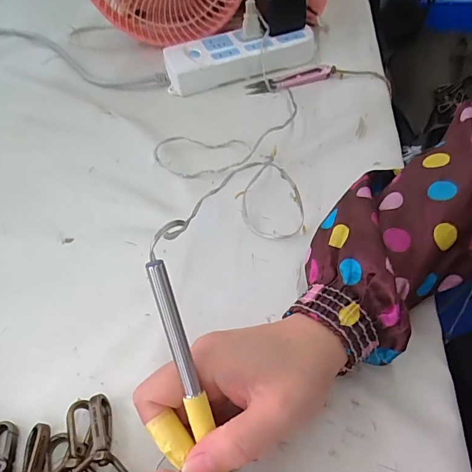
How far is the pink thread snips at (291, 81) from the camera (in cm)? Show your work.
Edges: (247, 90), (336, 70)
Physical size: about 10.9 cm
Size in pixels = sqrt((336 - 247)^2 + (90 - 70)^2) = 91 px
Focal length: about 400 px
Depth = focal length * physical size / size in pixels = 400 * 10.9 / 91 = 47.9 cm
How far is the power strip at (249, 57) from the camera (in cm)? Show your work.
Edges: (166, 74), (314, 35)
Physical size: about 18.9 cm
Size in pixels = sqrt((314 - 166)^2 + (74 - 35)^2) = 153 px
Depth = focal length * physical size / size in pixels = 400 * 18.9 / 153 = 49.4 cm
